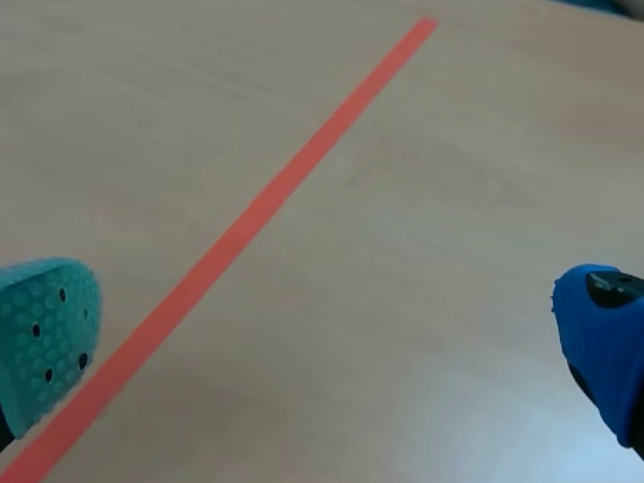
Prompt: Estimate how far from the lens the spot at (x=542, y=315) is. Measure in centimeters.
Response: approximately 32.6cm

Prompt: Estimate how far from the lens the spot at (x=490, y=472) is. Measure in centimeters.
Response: approximately 27.1cm

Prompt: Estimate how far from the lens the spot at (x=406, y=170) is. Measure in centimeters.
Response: approximately 41.5cm

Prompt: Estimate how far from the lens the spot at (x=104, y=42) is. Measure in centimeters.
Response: approximately 56.0cm

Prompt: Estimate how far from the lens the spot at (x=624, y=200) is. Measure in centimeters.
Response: approximately 37.9cm

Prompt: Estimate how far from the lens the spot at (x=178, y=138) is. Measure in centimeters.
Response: approximately 45.9cm

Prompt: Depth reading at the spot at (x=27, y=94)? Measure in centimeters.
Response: approximately 51.4cm

